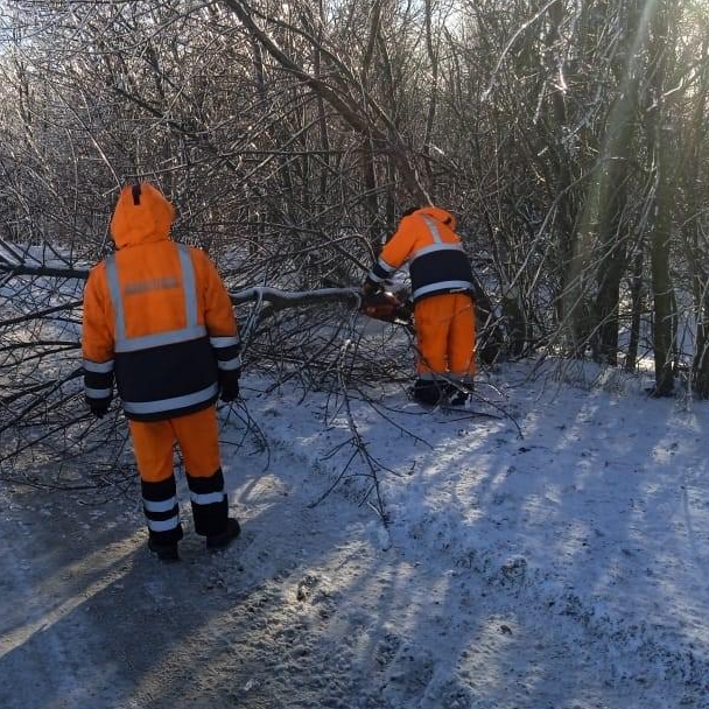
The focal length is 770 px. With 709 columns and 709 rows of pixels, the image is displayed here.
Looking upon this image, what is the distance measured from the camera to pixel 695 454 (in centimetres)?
458

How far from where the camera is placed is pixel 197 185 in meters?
5.97

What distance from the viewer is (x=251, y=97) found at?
6.54 meters

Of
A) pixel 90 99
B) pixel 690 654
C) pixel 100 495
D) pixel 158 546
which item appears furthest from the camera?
pixel 90 99

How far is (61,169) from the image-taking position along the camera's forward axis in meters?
6.47

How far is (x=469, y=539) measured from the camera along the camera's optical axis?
3.78 meters

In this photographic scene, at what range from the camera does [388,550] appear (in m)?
3.91

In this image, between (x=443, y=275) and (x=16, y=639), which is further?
(x=443, y=275)

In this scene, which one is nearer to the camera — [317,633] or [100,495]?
[317,633]

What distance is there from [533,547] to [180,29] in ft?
15.6

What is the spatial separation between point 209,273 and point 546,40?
9.61ft

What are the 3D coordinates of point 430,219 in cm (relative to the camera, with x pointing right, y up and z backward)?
(55, 98, -558)

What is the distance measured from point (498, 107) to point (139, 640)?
5126 millimetres

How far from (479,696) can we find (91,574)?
6.61ft

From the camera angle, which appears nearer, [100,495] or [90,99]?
[100,495]

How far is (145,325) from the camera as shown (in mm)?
3737

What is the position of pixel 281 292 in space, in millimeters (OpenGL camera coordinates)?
(-515, 440, -5393)

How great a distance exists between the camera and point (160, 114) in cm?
654

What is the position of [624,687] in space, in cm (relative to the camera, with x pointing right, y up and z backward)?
(99, -122, -285)

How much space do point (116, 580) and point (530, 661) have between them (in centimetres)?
198

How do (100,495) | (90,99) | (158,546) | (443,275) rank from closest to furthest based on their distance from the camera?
(158,546), (100,495), (443,275), (90,99)

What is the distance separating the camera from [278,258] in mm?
6182

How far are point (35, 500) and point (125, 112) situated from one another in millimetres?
3620
